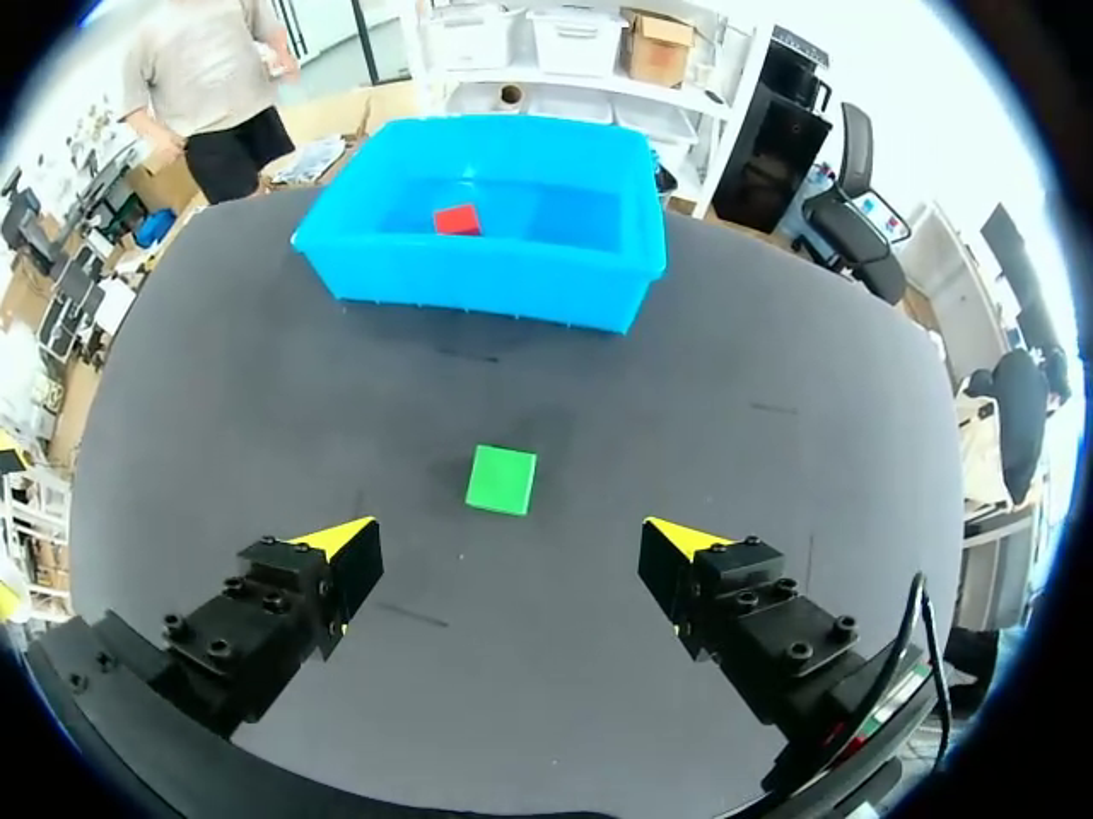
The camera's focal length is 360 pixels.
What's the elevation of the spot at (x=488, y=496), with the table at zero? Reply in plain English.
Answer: Measured up from the table, the spot at (x=488, y=496) is at 2.7 centimetres.
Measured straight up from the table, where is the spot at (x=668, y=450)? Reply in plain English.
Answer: The spot at (x=668, y=450) is 0.0 centimetres above the table.
